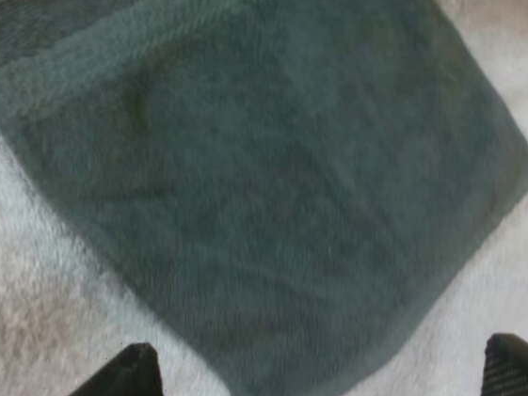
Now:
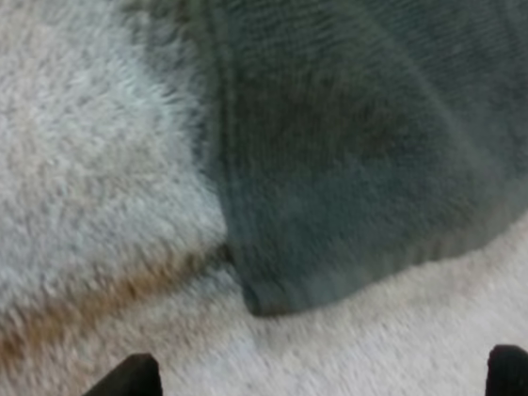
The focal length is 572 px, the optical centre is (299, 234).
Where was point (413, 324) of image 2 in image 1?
out of view
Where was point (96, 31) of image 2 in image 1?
[147, 332]
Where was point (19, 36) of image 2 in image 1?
[116, 348]
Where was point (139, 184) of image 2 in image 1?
[182, 391]
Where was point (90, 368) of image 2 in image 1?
out of view
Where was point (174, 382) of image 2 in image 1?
out of view
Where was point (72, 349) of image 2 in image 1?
out of view
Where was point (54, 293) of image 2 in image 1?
out of view
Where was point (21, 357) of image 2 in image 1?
out of view
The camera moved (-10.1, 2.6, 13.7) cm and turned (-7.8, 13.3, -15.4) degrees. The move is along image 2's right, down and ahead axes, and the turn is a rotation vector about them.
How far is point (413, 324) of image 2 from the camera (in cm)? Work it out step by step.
In image 1: out of view, so can't triangulate
Depth ≈ 21.6 cm
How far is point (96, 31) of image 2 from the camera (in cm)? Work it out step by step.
In image 1: (147, 332)
Lens distortion: small
Corrected for the turn = (147, 332) rotated by (7.8, -13.3, 15.4) degrees = (-16, 193)
Disparity in y = 193 - 31 = 162 px
Pixels from centre = 193 - 234 = -41 px
Depth = (focal length × move down - pixels from centre × move ahead) / disparity = (572 × 2.6 - (-41) × 13.7) / 162 = (1487.2 - (-561.7)) / 162 = 2048.9 / 162 = 12.6 cm
